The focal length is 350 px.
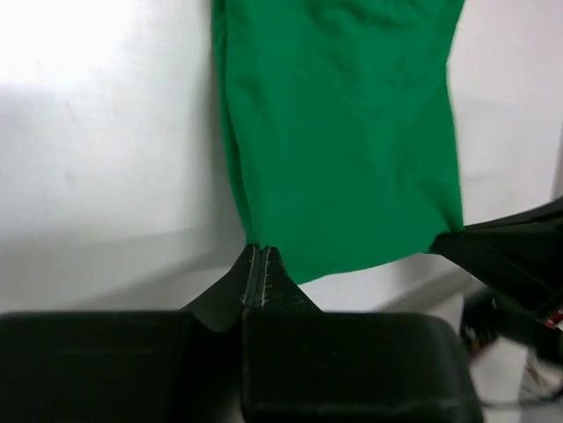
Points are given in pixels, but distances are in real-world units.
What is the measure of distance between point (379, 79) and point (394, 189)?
79mm

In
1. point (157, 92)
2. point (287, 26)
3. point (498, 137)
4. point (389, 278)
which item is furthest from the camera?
point (498, 137)

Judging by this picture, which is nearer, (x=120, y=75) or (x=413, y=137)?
(x=120, y=75)

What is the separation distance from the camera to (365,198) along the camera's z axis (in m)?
0.24

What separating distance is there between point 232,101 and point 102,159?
0.07 meters

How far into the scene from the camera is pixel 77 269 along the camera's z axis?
0.15m

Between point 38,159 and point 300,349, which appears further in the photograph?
point 38,159

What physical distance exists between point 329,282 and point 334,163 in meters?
0.09

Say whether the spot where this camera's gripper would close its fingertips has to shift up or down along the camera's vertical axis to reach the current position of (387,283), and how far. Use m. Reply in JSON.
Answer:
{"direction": "down", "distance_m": 0.044}

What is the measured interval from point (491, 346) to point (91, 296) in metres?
0.55

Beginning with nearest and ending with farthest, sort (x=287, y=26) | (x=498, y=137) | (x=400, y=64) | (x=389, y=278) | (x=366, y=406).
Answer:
(x=366, y=406) → (x=287, y=26) → (x=400, y=64) → (x=389, y=278) → (x=498, y=137)

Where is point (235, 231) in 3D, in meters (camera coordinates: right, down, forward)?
(-0.022, 0.009, 0.194)

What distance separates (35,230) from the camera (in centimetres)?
13.5

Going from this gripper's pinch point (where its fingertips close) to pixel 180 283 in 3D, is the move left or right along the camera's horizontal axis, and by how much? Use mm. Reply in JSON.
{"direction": "left", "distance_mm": 43}

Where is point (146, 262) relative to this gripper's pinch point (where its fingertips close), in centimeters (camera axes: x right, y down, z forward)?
(-5.6, 0.6, 1.6)

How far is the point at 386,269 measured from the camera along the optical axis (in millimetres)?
300

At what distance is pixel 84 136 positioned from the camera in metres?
0.14

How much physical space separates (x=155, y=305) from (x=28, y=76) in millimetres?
111

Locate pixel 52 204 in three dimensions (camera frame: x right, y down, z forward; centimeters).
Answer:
(-8.9, -0.4, 13.6)

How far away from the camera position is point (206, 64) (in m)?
0.17

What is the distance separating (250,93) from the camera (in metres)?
0.18

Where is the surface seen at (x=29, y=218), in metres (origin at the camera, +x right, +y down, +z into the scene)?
(-0.095, 0.002, 0.133)

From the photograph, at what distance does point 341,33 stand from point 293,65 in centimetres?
4.3

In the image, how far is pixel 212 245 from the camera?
0.19m

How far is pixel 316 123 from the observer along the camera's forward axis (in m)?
0.21

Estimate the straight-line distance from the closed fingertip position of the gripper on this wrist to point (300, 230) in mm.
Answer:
66

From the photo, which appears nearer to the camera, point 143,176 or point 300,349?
point 300,349
